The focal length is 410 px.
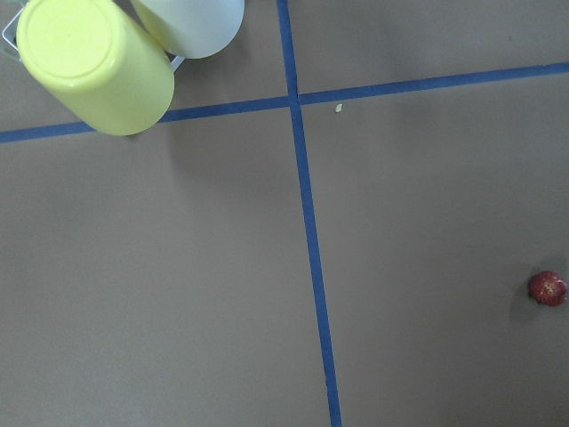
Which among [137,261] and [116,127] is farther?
[137,261]

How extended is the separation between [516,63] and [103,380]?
1.566 feet

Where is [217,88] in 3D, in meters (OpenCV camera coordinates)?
(-0.061, -0.115, 0.373)

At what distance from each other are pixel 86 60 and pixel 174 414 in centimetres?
31.0

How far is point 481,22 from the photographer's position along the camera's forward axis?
1.241 ft

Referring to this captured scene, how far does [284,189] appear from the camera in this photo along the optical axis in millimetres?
377

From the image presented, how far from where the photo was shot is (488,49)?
380 mm

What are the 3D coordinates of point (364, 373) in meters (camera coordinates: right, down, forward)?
(0.073, 0.146, 0.384)

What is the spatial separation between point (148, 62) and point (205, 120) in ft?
0.416

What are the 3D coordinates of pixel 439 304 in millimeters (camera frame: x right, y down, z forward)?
(144, 82, 384)

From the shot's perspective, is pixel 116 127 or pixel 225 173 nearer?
pixel 116 127

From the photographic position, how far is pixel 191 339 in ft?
1.239

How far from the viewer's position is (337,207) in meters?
0.379

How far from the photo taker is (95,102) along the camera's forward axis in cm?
23.5

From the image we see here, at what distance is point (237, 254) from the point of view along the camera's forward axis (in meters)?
0.377

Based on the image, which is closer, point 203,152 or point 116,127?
point 116,127

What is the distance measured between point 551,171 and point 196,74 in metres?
0.339

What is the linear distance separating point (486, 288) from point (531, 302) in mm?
45

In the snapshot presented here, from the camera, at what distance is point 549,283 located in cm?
36.0

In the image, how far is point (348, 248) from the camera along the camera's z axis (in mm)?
380

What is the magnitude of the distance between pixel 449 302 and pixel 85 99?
0.338m
